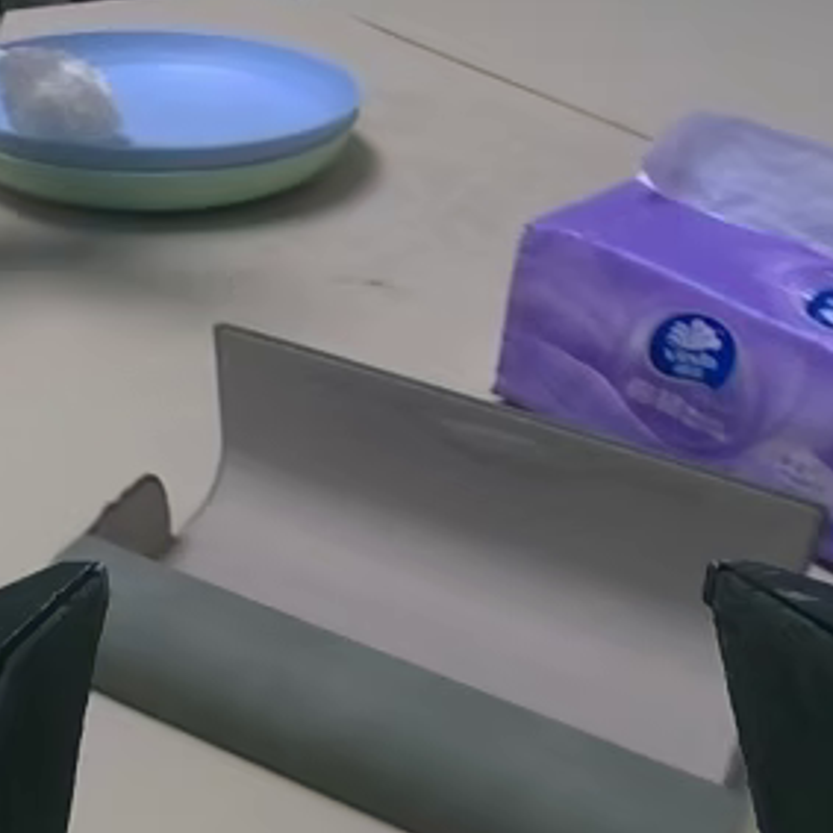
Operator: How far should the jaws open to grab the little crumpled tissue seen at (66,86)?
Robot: That'd be about 4.5cm.
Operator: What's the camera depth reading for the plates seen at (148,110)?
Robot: I'd say 55.9cm.
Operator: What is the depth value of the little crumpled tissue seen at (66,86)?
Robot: 46.8cm from the camera.
